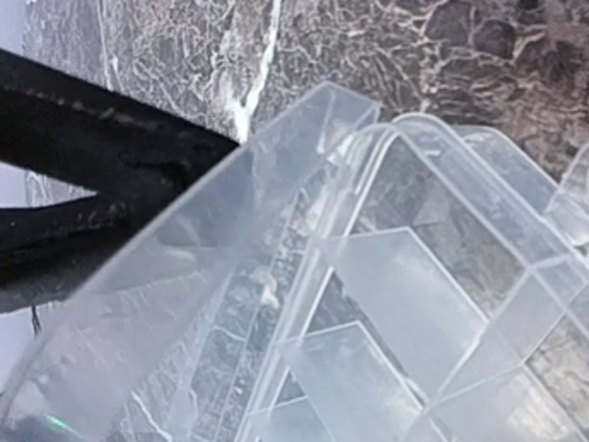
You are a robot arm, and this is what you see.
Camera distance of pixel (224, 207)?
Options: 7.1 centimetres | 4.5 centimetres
7.1 centimetres
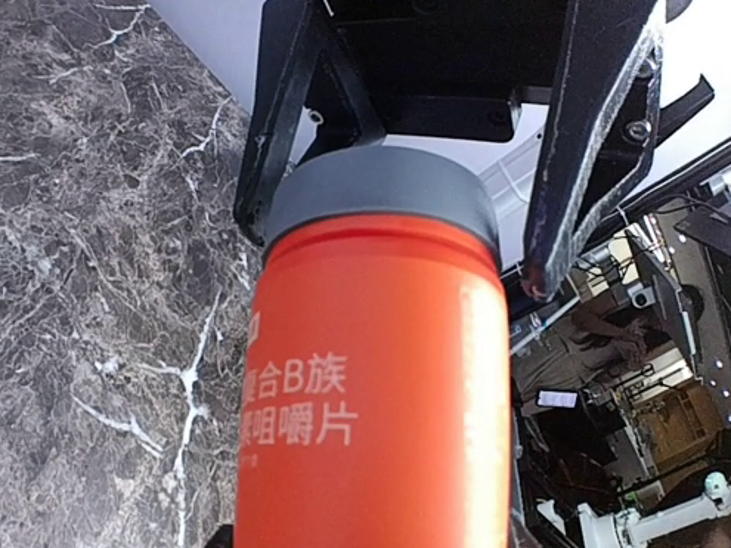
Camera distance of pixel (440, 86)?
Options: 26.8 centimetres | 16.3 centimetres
16.3 centimetres
